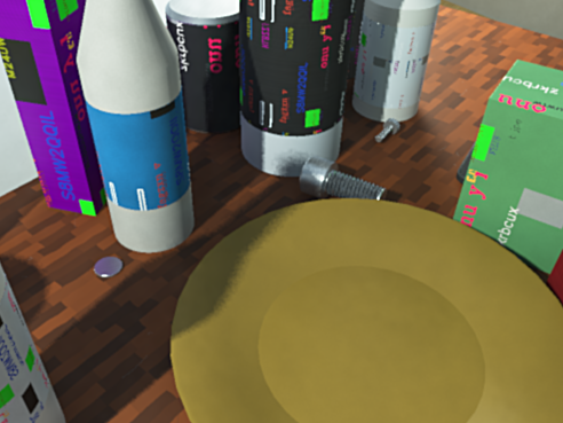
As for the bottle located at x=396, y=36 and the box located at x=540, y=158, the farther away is the bottle.
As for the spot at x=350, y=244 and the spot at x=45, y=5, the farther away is the spot at x=350, y=244.
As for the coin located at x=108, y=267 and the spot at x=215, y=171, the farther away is the spot at x=215, y=171.
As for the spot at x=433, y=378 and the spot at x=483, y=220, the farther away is the spot at x=483, y=220.
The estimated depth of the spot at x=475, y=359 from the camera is 348 mm.
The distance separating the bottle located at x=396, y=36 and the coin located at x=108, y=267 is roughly 310 mm.
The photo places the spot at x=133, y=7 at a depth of 315 mm.
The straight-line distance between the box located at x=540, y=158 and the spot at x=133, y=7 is 262 mm.
